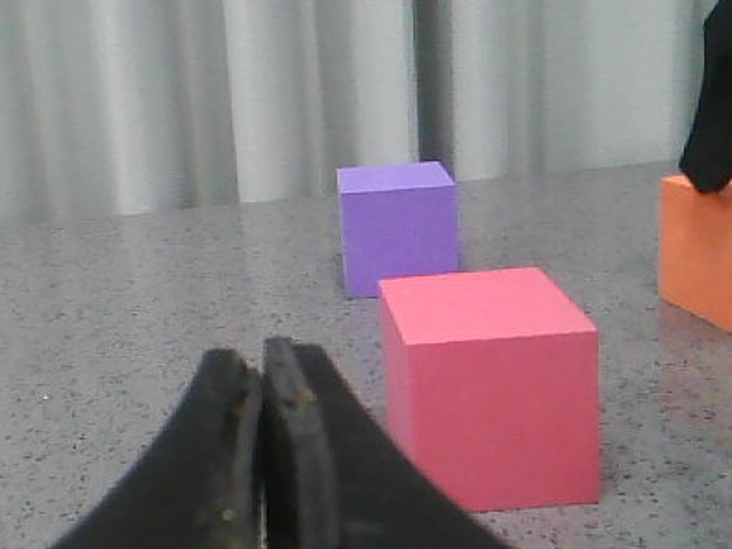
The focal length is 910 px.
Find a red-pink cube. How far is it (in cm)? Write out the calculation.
Location: (490, 351)
Opposite edges: (486, 272), (502, 509)
Span in pixels = √((502 − 486)² + (509 − 272)²) = 238 px
Real span ≈ 8.1 cm
Distance = focal length × real span / span in pixels = 910 × 8.1 / 238 = 31.0 cm
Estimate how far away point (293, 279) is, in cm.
53.4
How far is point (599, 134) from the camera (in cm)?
74.0
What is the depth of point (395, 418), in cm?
33.1
